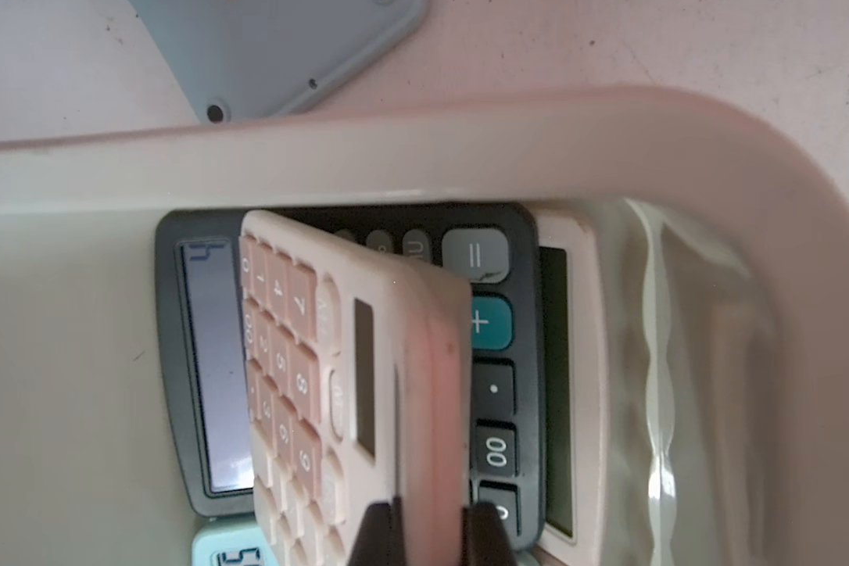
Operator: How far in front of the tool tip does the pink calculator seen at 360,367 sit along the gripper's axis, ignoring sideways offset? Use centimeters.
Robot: 2.0cm
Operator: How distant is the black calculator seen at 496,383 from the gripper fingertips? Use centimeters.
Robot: 8.6cm
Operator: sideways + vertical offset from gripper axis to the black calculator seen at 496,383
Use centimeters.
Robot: right 1.7cm, down 3.5cm
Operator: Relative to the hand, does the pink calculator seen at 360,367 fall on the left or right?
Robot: left
